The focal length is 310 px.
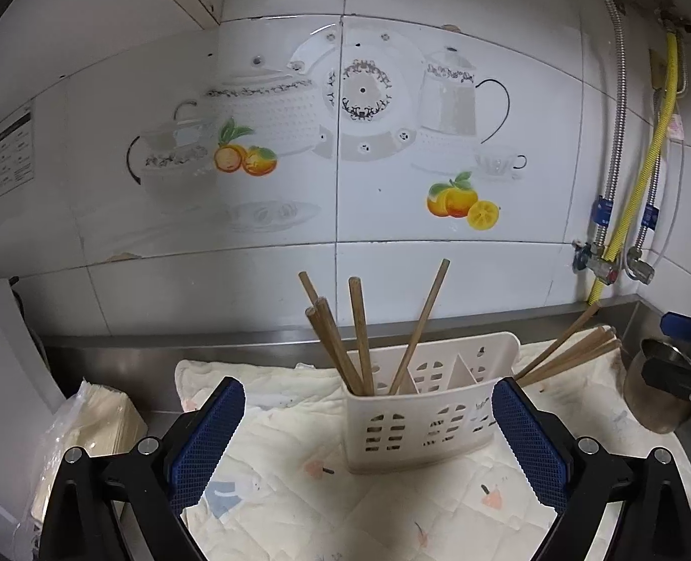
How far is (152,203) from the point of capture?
282 millimetres

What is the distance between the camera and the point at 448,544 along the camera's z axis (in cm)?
21.2

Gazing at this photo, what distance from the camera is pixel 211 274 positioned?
12.97 inches

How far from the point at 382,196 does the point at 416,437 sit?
251 mm

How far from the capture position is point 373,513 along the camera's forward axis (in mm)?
255

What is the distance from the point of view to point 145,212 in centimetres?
28.4

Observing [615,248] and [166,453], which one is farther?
[615,248]

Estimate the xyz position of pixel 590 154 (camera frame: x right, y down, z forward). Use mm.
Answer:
(348, -190, 313)

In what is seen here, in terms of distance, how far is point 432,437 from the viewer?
0.278 metres

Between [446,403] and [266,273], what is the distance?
0.231m

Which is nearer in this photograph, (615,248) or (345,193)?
(345,193)

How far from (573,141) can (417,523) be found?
509mm

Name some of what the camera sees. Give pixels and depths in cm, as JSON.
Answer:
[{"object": "white slotted utensil caddy", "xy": [426, 410], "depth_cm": 25.1}, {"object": "quilted mat", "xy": [391, 521], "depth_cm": 24.5}]

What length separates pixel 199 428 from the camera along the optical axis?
7.6 cm

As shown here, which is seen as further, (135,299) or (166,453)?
(135,299)

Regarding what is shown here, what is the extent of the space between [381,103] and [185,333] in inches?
13.93

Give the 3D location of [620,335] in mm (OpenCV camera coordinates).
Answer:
(597, 114, 465)

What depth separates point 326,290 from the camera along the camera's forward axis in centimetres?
35.9
